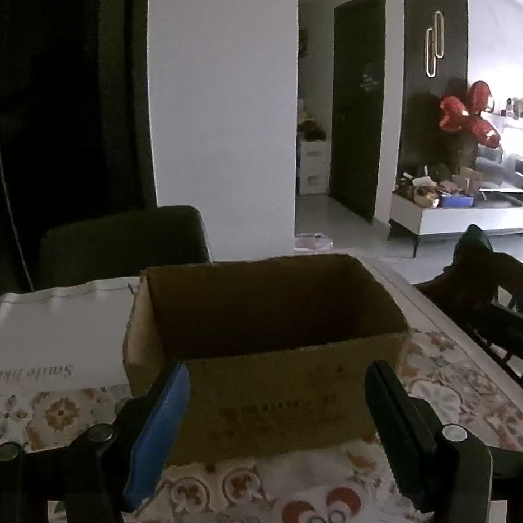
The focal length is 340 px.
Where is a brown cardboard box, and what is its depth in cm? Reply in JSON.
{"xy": [276, 341], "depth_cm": 41.9}
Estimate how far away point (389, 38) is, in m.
2.062
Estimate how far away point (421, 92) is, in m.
2.131
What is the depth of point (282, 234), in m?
1.569
